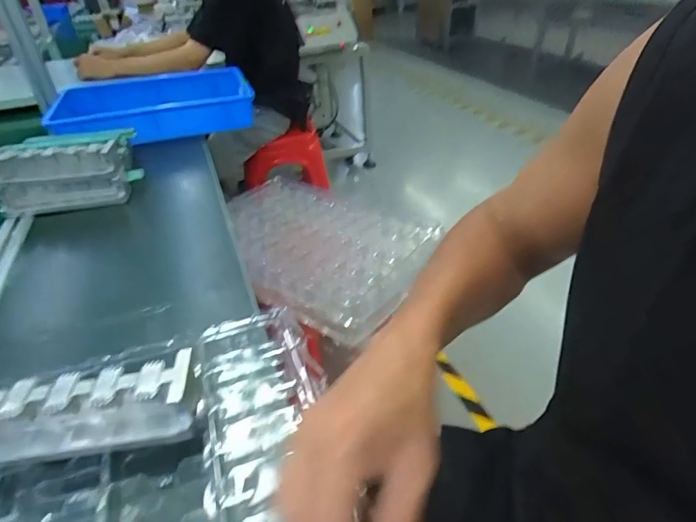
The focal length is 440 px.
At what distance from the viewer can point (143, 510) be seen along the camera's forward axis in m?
0.333

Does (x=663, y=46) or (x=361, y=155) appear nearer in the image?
(x=663, y=46)

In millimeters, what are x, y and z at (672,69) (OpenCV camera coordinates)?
(157, -92, 213)

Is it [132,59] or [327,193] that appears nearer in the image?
[327,193]

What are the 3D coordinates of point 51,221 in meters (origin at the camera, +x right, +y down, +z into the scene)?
(-0.490, -0.065, 0.721)

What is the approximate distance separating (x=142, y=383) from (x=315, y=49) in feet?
6.581

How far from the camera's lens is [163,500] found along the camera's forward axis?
33.9cm

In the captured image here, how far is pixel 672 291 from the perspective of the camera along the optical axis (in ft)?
0.690

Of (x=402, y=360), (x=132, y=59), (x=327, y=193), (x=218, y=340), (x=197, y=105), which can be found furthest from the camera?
(x=132, y=59)

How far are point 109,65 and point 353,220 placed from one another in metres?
1.077

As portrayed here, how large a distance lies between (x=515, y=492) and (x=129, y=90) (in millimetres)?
1262

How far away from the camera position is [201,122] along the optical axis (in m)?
0.990

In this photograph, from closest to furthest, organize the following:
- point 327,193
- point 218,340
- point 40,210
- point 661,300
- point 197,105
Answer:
point 661,300 < point 218,340 < point 40,210 < point 197,105 < point 327,193

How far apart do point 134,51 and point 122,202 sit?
102.6 cm

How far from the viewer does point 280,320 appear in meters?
0.450

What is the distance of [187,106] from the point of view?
94.5cm

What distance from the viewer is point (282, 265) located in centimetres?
87.2

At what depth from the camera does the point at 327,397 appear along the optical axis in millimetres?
263

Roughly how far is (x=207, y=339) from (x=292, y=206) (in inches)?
26.78

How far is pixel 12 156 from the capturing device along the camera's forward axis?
27.22 inches

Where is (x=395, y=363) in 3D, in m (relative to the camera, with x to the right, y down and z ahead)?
(0.030, 0.065, 0.278)

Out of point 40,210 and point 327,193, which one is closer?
point 40,210

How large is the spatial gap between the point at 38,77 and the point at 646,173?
1273 mm
